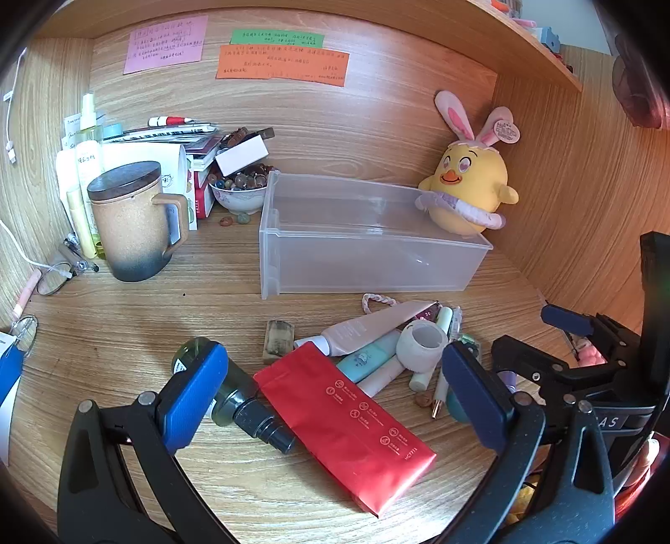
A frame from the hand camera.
Does the dark green bottle at (235,393) sit beyond the 0.2 m mark from the camera?
Answer:
No.
What's the spatial distance between the lidded brown mug at (130,222) and the pink tube at (377,327)? Tell me briefly.
Answer:
Around 0.256 m.
Say the depth of the pink tube at (377,327). Tell me briefly.
Answer:
Approximately 0.223 m.
Now find how far the yellow plush chick at (469,184) is from the red pouch at (348,423). Tell me briefly.
Answer:
They're about 0.385 m apart.
